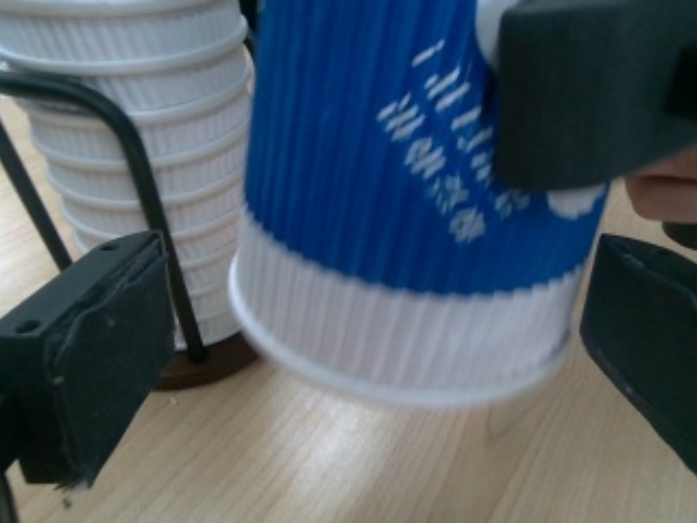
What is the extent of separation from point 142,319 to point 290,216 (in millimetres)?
48

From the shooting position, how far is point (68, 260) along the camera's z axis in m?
0.204

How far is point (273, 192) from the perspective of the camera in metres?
0.068

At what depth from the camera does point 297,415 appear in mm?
197

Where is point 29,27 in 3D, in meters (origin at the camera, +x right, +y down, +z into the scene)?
(-0.085, -0.062, 0.124)

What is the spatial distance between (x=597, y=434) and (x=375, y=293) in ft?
0.580

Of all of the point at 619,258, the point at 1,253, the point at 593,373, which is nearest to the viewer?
the point at 619,258

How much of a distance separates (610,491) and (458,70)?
188mm

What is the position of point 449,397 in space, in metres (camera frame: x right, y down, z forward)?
(0.016, 0.021, 0.074)

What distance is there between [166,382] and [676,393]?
0.180 meters

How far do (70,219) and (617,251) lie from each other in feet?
0.577

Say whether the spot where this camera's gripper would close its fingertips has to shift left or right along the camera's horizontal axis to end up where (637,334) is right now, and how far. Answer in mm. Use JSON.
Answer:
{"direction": "right", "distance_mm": 47}

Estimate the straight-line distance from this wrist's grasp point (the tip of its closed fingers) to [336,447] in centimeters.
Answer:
10.5

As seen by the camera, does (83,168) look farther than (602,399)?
No

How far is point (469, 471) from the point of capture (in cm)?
18.1

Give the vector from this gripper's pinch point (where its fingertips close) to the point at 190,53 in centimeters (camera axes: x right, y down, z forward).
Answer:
(-5.6, -6.3, 2.6)

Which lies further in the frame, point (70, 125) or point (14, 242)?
point (14, 242)

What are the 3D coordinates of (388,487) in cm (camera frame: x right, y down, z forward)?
(1.5, 8.4, 17.6)

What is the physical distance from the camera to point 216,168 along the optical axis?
164mm

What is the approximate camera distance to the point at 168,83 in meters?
0.138

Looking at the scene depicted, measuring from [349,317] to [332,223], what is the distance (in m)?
0.014

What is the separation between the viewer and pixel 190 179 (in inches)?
6.25

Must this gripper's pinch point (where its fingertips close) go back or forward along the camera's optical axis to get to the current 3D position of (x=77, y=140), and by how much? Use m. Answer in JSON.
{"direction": "forward", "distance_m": 0.032}

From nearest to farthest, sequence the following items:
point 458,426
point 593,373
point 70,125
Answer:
1. point 70,125
2. point 458,426
3. point 593,373

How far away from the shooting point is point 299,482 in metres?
0.176

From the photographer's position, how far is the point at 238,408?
199 mm
